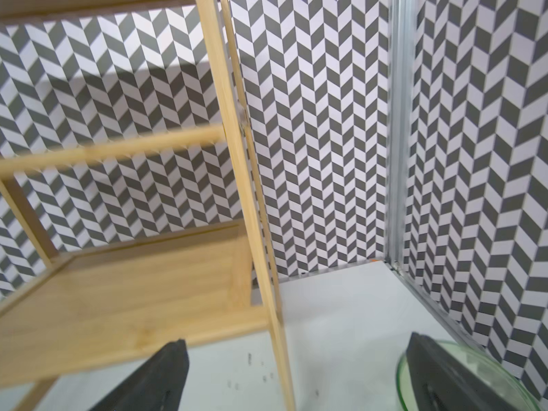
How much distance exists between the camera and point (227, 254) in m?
0.290

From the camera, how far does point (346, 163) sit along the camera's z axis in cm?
49.0

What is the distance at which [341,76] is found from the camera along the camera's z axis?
436 mm

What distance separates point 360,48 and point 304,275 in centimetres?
42.7

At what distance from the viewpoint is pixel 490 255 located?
0.323 metres

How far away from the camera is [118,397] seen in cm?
6.1

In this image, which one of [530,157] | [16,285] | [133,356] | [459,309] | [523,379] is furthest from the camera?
[16,285]

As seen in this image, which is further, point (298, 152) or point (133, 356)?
point (298, 152)

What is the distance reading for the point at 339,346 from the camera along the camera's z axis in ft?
1.088

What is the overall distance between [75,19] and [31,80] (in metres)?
0.118

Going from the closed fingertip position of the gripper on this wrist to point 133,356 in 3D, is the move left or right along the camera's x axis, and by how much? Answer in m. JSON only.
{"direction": "left", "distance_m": 0.115}

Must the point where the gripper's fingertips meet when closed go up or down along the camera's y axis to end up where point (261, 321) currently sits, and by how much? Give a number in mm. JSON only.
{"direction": "down", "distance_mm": 35}

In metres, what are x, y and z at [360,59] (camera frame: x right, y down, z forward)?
(0.163, -0.252, 0.431)

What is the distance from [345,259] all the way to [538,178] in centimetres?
36.9

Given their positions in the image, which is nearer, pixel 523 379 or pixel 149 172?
pixel 523 379

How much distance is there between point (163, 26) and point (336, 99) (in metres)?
0.315

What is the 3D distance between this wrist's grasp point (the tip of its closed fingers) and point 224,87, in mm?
164

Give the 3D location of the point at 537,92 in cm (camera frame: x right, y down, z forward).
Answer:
(29.0, -11.8, 24.4)

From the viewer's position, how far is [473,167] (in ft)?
1.091

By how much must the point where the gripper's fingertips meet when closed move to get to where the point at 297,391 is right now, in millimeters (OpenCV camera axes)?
(26, 171, 194)

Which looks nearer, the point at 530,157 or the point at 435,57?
the point at 530,157

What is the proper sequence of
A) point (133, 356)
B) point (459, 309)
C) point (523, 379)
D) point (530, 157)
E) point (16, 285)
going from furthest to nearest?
point (16, 285) > point (459, 309) > point (523, 379) > point (530, 157) > point (133, 356)

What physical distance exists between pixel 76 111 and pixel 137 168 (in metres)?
0.122

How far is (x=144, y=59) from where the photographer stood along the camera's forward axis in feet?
1.323

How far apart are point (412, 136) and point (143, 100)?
1.647 ft

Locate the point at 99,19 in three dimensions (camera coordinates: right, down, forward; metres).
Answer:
(-0.270, -0.268, 0.382)

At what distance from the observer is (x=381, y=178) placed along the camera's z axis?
509 mm
